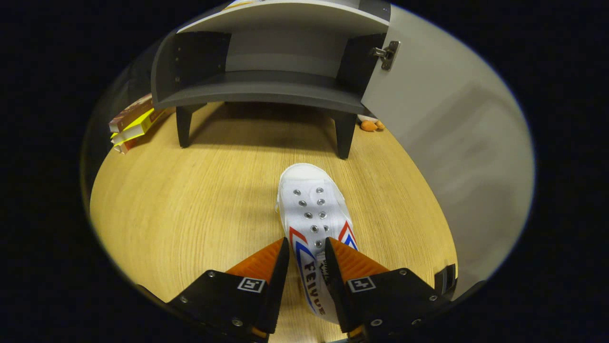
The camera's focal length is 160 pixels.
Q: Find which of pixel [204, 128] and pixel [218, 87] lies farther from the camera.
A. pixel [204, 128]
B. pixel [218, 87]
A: A. pixel [204, 128]
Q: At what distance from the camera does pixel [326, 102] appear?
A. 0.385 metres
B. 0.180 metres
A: B. 0.180 metres
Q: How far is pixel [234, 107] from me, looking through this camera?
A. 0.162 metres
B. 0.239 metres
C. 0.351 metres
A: C. 0.351 metres
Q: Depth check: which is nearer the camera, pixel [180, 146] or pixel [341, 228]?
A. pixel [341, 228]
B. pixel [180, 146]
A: A. pixel [341, 228]
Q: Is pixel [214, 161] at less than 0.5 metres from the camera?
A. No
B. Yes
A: B. Yes
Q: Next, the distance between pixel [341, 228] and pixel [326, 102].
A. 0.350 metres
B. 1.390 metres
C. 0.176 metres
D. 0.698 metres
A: C. 0.176 metres
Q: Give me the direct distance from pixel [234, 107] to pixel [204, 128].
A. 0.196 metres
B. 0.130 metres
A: B. 0.130 metres
